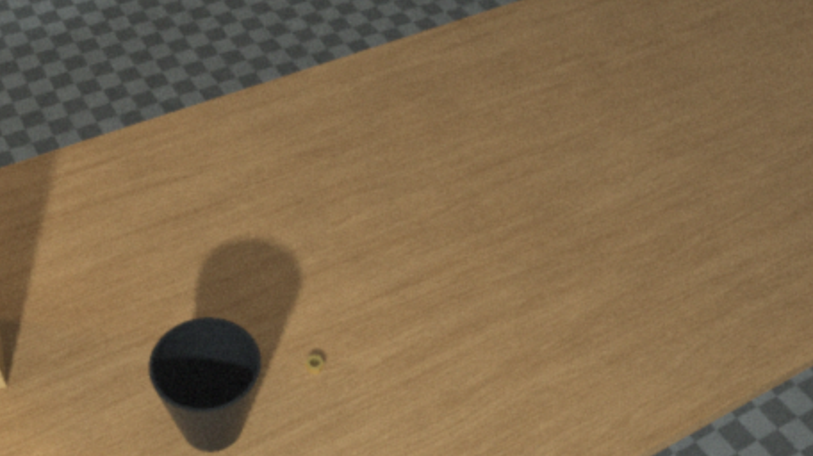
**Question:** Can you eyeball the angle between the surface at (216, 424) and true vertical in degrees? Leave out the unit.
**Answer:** 10

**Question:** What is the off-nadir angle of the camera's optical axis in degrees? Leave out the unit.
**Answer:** 42

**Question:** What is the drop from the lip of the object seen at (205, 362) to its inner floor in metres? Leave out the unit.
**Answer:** 0.10

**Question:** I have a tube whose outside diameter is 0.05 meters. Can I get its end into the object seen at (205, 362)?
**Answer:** yep

